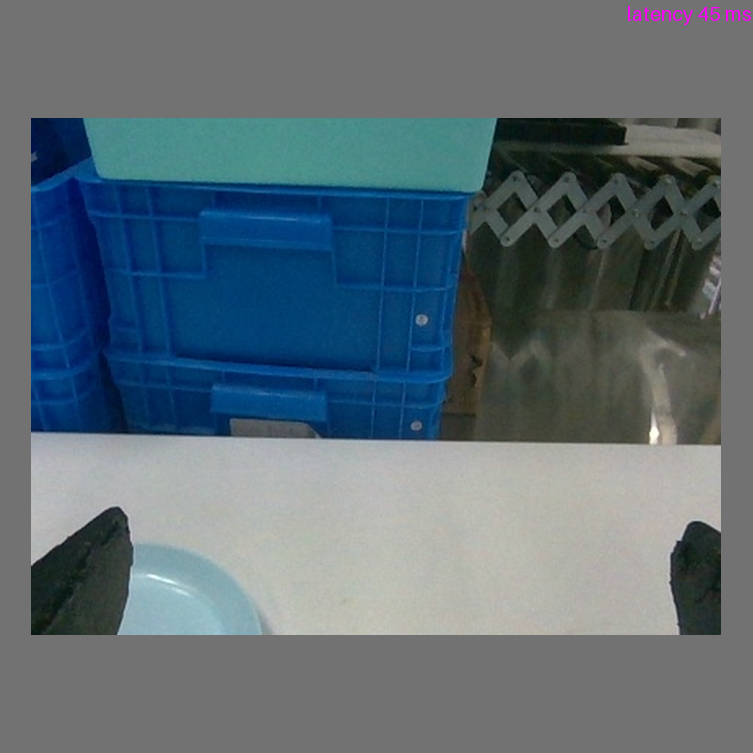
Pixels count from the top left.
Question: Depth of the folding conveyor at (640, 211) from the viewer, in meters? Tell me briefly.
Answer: Somewhere near 1.436m.

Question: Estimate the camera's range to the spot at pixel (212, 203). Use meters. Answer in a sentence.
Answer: I'd estimate 0.505m.

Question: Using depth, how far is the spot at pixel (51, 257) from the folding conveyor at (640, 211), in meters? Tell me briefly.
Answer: Best guess: 1.271m.

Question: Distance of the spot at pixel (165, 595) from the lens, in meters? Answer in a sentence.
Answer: I'd estimate 0.406m.

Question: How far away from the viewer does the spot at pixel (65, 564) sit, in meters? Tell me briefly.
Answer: Estimated at 0.081m.

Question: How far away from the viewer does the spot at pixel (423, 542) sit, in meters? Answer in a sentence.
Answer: It's roughly 0.467m from the lens.

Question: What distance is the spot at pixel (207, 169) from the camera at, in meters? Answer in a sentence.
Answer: It's roughly 0.489m from the lens.

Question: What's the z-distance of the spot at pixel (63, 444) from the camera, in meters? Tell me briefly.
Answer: About 0.542m.

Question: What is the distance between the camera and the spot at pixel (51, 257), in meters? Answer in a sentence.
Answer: I'd estimate 0.505m.

